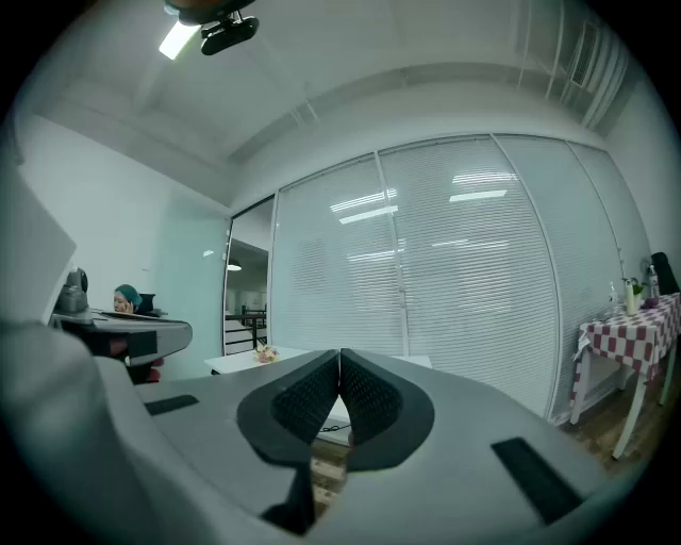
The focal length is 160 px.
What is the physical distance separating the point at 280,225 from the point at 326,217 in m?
0.539

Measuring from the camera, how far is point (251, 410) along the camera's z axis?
42mm

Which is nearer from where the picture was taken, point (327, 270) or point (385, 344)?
point (385, 344)

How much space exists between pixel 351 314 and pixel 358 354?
1016 millimetres

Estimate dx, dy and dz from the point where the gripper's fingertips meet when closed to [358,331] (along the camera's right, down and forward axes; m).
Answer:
(0.118, 0.349, 0.930)

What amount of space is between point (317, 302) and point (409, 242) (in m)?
0.791

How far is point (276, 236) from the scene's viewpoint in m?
1.534

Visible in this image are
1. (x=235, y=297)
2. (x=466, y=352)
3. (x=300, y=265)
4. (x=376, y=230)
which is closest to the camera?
(x=466, y=352)

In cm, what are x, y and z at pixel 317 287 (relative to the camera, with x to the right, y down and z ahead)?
(-18.6, 12.5, 122.7)

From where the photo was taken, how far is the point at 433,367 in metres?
0.797

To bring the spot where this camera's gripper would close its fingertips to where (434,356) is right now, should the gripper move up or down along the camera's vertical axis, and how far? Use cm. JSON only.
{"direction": "down", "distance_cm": 44.9}

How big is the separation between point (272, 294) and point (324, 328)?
60.6 cm

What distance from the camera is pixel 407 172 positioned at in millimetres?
1100

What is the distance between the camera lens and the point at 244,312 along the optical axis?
2348 mm

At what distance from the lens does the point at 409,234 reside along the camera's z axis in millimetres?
1015

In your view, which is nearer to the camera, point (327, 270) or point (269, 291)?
point (327, 270)

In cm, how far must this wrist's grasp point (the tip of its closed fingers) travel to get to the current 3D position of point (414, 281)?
96.2

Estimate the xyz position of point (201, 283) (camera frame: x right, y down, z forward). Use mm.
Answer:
(-1701, 144, 1580)

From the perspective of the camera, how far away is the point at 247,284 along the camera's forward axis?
251.5 cm

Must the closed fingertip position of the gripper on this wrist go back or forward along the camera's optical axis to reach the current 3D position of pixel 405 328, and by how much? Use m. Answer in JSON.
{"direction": "forward", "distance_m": 0.806}

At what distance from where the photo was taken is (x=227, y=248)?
194.6cm

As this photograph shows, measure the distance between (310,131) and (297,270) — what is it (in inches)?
74.61

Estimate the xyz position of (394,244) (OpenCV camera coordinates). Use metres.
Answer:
(0.355, -0.186, 1.043)

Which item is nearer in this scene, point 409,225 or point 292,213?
point 409,225

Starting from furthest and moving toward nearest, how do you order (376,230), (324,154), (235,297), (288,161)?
(235,297) → (288,161) → (324,154) → (376,230)

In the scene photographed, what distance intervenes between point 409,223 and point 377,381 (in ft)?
3.703

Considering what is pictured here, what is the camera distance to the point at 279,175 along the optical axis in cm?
172.5
